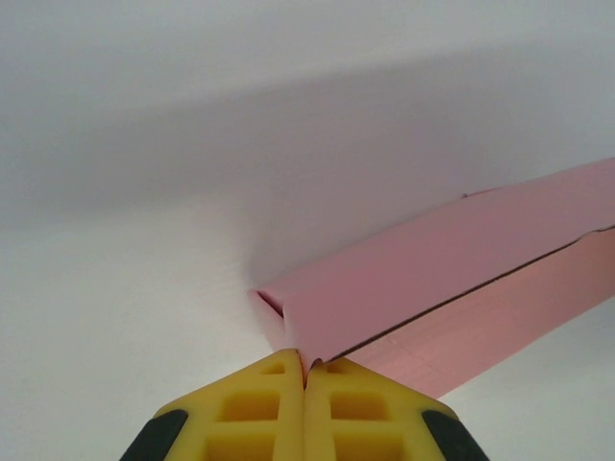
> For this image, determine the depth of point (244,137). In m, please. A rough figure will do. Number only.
0.22
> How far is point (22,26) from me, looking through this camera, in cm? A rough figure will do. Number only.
20
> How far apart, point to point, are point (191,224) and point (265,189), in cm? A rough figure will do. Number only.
5
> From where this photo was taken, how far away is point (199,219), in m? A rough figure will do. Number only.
0.22
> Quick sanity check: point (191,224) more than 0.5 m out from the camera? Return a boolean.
False
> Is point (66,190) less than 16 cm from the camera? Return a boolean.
False
